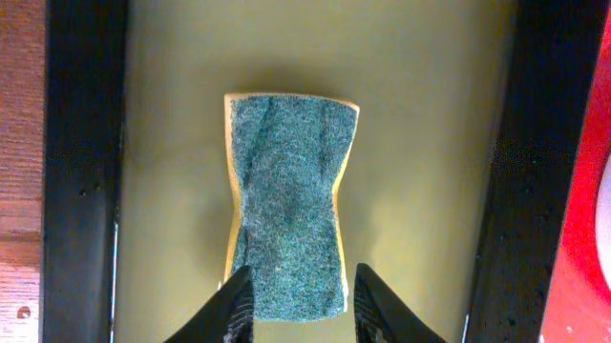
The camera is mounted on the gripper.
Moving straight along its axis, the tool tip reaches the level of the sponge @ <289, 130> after 4 cm.
